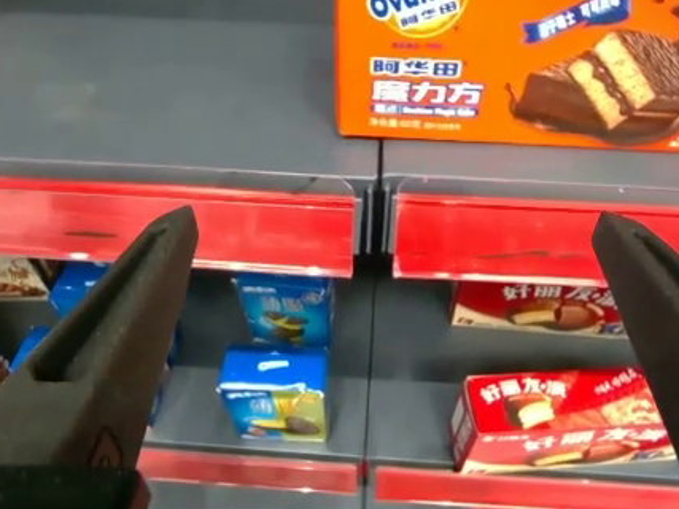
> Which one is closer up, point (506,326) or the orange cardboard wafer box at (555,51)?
It looks like the orange cardboard wafer box at (555,51) is nearer.
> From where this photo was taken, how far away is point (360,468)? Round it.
About 56 cm from the camera.
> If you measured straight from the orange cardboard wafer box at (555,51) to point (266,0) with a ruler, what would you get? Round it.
About 21 cm.
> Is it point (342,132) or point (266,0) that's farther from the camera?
Point (266,0) is the farther one.
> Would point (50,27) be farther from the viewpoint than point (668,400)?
yep
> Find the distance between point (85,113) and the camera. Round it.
The camera is 27 cm from point (85,113).
